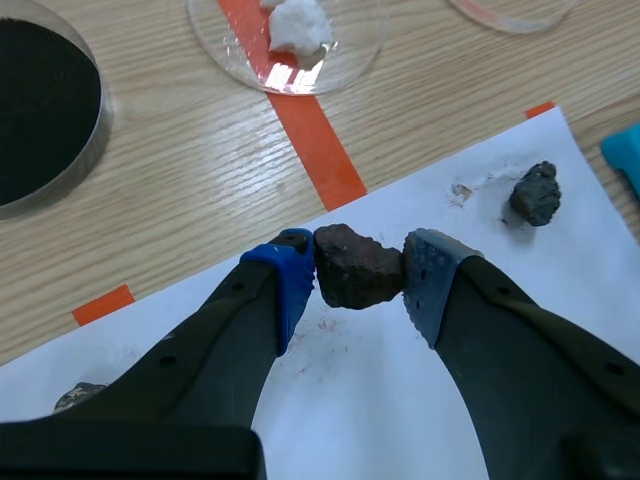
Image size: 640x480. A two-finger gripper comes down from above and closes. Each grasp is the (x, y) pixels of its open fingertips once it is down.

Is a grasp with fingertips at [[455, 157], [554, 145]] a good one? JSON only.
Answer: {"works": false, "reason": "misses"}

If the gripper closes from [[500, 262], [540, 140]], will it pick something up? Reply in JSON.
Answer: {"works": true}

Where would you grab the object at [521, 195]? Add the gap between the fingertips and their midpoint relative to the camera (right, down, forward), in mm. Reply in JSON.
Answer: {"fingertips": [[470, 210], [571, 195]], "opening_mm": 55, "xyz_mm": [90, -20, 177]}

